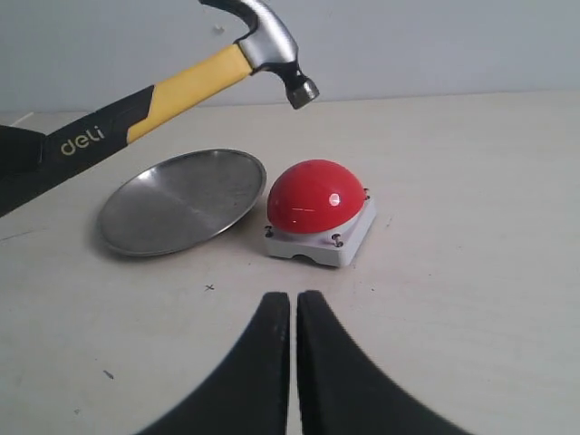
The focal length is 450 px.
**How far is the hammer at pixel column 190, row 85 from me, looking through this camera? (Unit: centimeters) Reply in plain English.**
Maybe 30.2 centimeters.

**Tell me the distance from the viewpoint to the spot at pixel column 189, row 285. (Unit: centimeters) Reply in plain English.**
Depth: 42.2 centimeters.

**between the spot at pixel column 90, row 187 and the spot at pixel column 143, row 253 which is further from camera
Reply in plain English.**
The spot at pixel column 90, row 187, it's more distant.

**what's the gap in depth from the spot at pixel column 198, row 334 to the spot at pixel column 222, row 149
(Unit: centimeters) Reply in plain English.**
Looks like 28.0 centimeters.

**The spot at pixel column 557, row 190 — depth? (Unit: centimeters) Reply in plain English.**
The camera is 41.4 centimeters from the spot at pixel column 557, row 190.

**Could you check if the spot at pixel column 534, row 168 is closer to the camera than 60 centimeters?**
Yes

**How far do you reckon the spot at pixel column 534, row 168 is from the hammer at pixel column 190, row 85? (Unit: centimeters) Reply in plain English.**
About 34.6 centimeters.

